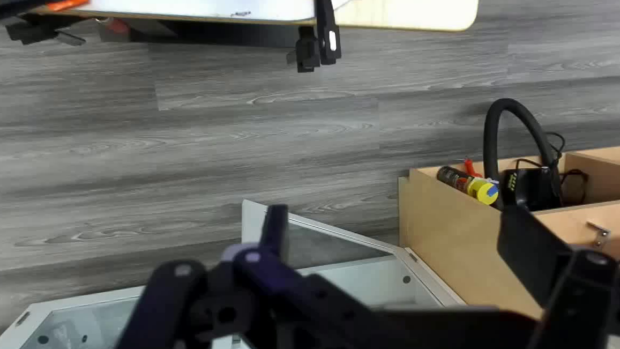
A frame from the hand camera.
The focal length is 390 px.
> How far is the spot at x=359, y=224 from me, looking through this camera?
roughly 58.4 inches
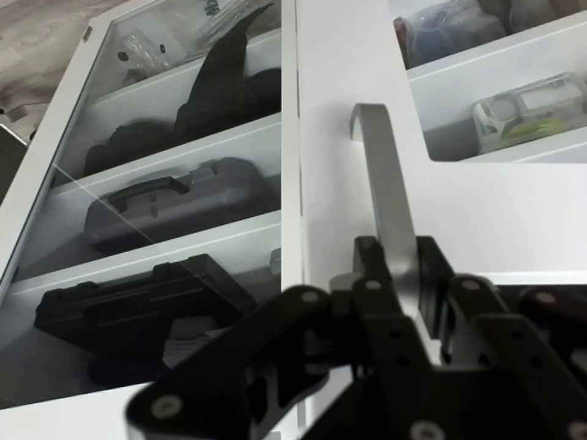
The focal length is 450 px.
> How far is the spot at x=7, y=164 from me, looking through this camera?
roughly 72.0 inches
